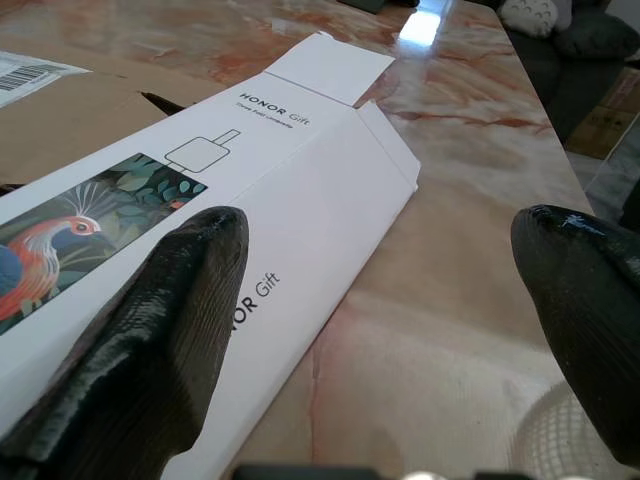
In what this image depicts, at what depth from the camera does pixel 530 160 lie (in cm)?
28.6

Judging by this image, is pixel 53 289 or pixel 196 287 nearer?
pixel 196 287

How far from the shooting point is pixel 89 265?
11.9cm

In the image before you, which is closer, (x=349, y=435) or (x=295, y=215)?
(x=349, y=435)

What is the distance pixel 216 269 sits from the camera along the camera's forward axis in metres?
0.078

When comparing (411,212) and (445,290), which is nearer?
(445,290)

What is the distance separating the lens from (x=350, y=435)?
0.418 feet

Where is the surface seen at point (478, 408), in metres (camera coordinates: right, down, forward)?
(0.056, 0.061, 0.140)

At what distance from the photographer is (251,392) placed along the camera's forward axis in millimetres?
132

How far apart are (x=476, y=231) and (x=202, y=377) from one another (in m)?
0.179

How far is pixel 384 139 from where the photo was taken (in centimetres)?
21.2

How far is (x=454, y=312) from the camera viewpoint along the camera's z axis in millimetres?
170

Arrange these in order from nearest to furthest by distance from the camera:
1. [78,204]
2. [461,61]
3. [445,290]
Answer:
[78,204] < [445,290] < [461,61]

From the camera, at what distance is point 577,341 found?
77 millimetres

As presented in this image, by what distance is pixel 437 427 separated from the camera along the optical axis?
13.3cm

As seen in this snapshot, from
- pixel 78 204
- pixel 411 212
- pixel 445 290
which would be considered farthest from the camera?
pixel 411 212

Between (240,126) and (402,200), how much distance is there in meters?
0.086

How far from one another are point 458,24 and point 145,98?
49.5 cm

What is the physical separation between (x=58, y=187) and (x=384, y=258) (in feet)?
0.432

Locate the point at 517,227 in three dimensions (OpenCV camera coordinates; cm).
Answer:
(5.0, -0.1, 10.1)

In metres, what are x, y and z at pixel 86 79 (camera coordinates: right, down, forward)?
(-0.142, -0.095, 0.252)

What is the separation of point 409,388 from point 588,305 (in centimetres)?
8.3

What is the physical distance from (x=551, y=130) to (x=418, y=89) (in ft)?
0.376
